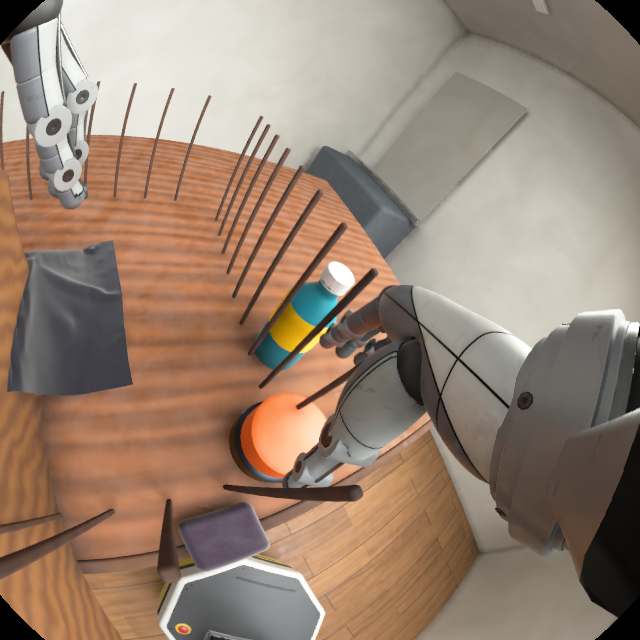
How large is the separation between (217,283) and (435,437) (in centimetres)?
185.0

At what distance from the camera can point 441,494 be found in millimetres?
1350

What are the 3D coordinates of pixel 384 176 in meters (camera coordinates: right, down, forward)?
(0.525, -1.169, 1.801)

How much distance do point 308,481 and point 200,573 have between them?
2.645ft

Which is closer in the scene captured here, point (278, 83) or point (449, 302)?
point (449, 302)

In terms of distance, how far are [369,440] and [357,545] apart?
4.487 feet

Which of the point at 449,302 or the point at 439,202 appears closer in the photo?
the point at 449,302

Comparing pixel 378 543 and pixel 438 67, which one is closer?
pixel 378 543

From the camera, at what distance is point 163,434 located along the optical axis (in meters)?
0.232

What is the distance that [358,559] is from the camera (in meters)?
0.859

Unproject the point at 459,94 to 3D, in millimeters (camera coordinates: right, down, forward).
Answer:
(1036, -1675, 1150)

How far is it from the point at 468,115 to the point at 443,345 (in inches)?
81.54

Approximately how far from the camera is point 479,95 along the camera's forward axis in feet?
3.409

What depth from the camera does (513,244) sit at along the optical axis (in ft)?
3.817

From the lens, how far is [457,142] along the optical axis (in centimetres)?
128.1

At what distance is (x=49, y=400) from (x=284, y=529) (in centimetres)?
106.2

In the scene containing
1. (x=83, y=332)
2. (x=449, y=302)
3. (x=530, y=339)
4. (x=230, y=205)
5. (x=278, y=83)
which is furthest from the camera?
(x=278, y=83)

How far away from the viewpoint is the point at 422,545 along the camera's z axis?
3.415 ft

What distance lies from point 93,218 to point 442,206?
1841mm

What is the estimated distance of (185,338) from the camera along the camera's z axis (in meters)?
0.315

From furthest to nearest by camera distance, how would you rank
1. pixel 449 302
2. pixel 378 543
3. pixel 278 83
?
pixel 278 83 > pixel 378 543 > pixel 449 302

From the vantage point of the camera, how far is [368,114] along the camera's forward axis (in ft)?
5.401

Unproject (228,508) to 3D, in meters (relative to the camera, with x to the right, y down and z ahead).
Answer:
(-0.098, 0.202, 0.208)
